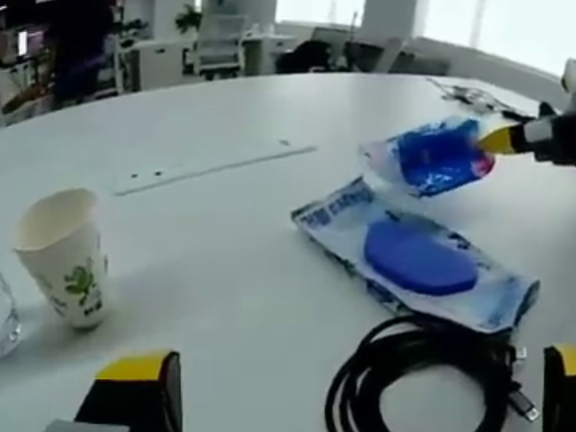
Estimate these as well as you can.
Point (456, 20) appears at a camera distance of 2076 millimetres.
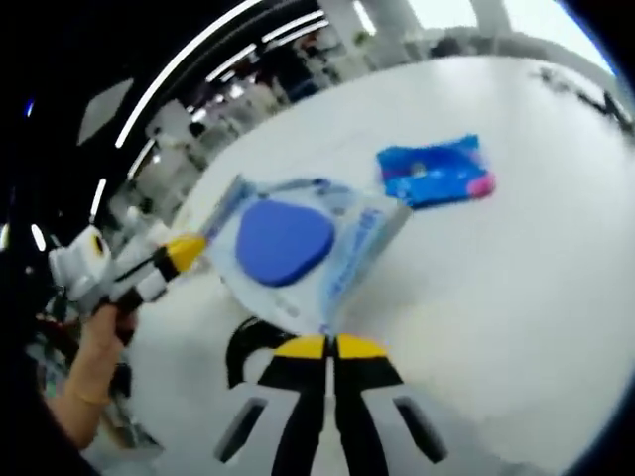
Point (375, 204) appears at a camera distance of 136 millimetres.
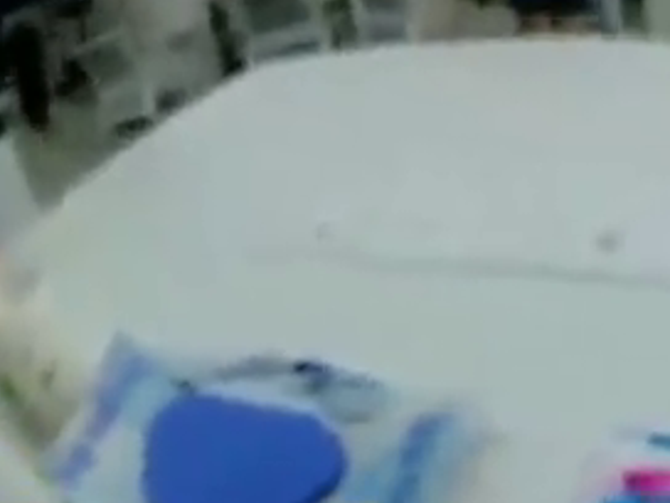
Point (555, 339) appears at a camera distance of 235 millimetres.
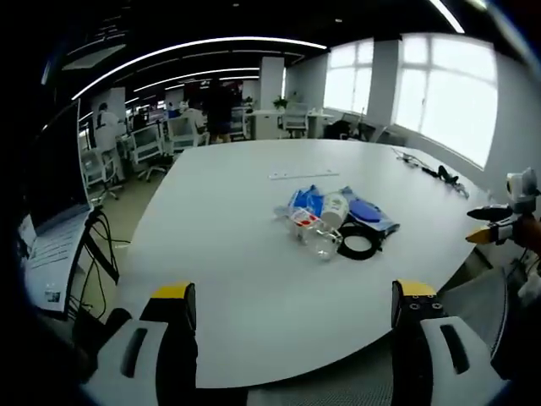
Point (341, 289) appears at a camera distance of 294 millimetres.
